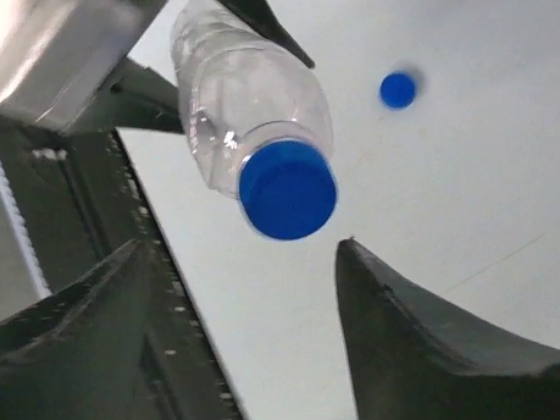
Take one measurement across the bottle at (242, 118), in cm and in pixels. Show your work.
Physical size ≈ 5.6 cm
Edges: (186, 133), (325, 98)
Size in the image = √((325 − 186)² + (133 − 98)²) = 143 px
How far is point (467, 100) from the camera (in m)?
0.442
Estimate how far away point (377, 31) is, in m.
0.465
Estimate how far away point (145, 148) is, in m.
0.498
